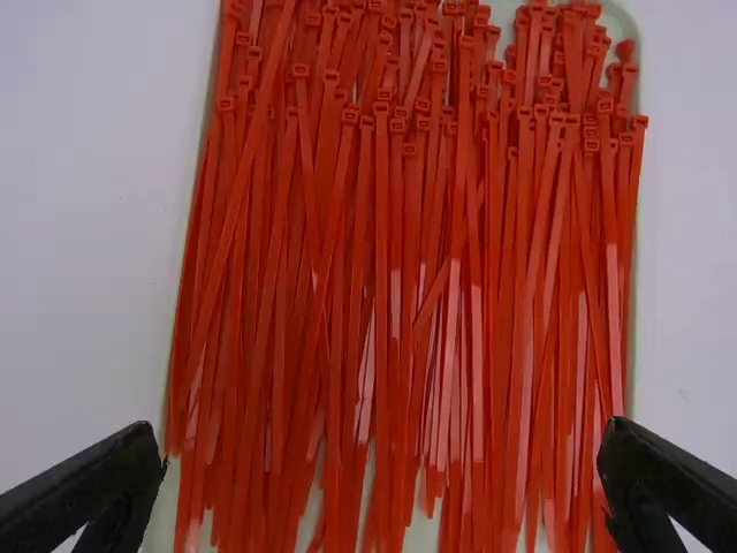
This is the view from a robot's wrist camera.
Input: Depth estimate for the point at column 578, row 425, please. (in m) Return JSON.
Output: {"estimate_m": 0.256}
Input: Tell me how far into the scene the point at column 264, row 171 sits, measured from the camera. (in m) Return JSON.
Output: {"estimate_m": 0.251}
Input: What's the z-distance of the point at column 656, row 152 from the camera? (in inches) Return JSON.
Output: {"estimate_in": 11.4}
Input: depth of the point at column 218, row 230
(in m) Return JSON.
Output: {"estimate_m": 0.247}
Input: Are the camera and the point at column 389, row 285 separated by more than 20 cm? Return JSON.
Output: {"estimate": true}
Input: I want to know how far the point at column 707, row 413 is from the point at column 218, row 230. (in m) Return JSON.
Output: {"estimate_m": 0.311}
